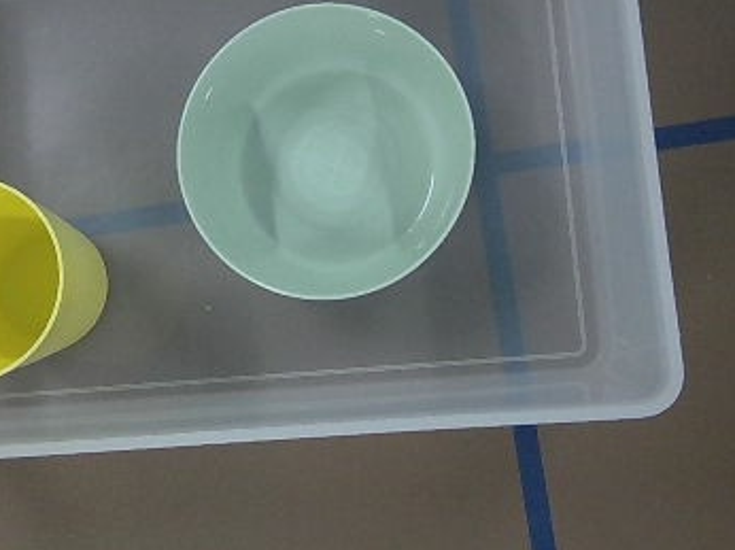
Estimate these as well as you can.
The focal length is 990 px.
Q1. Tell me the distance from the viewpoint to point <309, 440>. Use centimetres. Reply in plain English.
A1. The range from the camera to point <309, 440> is 43.2 cm.

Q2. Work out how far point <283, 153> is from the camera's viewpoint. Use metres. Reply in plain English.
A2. Seen from the camera, point <283, 153> lies at a depth of 0.437 m.

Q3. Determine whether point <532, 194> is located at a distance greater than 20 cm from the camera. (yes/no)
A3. yes

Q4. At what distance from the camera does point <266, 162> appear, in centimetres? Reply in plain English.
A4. The z-distance from the camera to point <266, 162> is 43.7 cm.

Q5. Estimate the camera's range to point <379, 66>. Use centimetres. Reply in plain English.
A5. In this image, the depth of point <379, 66> is roughly 42.7 cm.

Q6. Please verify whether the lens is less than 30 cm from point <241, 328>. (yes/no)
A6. no

